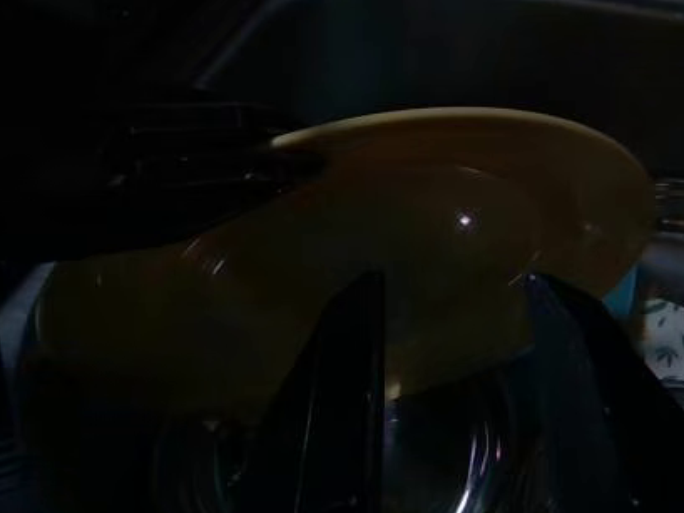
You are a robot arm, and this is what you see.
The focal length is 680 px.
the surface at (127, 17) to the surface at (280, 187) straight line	0.196 meters
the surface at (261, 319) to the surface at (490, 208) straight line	0.085 meters
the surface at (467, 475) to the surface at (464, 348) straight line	0.089 meters
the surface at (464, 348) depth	0.262 meters
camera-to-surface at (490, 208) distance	0.201 meters
